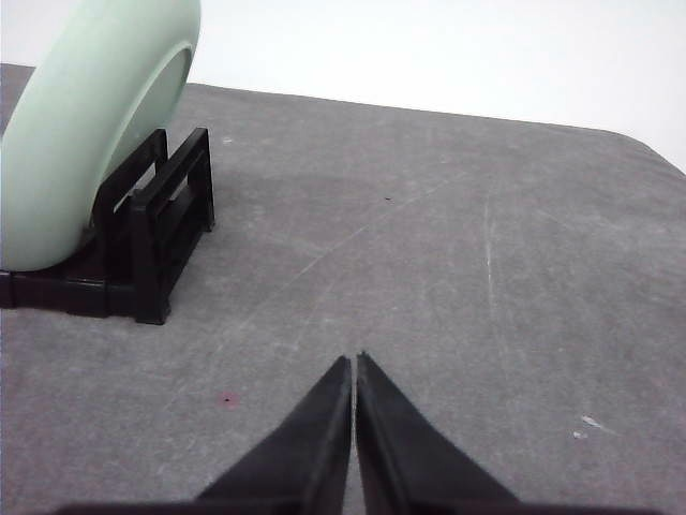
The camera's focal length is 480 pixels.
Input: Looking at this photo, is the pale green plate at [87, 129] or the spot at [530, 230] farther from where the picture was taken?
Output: The spot at [530, 230].
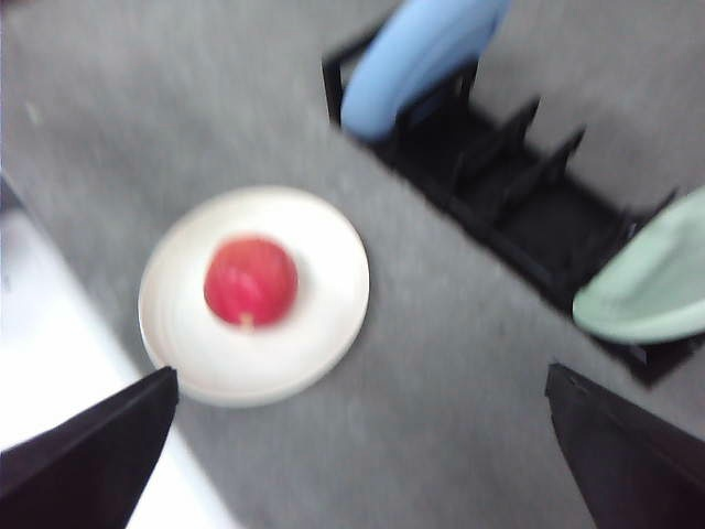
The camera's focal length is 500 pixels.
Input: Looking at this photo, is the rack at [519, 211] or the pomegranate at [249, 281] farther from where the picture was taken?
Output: The rack.
